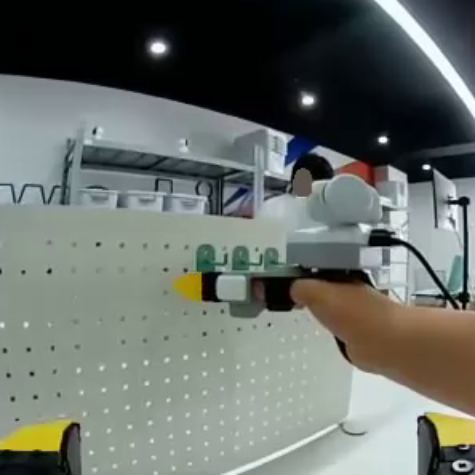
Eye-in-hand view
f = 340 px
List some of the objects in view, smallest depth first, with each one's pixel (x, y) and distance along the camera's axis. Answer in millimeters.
- green hook: [205, 255], 397 mm
- green hook: [242, 261], 431 mm
- grey metal shelf: [82, 152], 2043 mm
- white plastic bin: [106, 199], 2086 mm
- white plastic bin: [144, 200], 2235 mm
- white plastic bin: [187, 203], 2411 mm
- white plastic bin: [274, 144], 3027 mm

